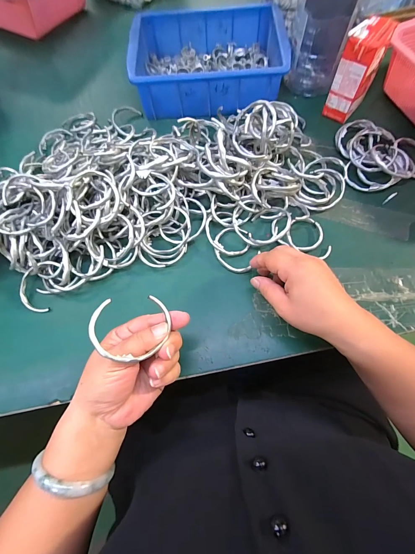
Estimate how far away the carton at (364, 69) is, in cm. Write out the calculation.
Edge pixels: (379, 16), (336, 121)
True span ≈ 16.8 cm
Span in pixels = √((379 − 336)² + (121 − 16)²) = 113 px
Focal length ≈ 270 px
Distance = focal length × true span ÷ span in pixels = 270 × 16.8 ÷ 113 = 40.1 cm
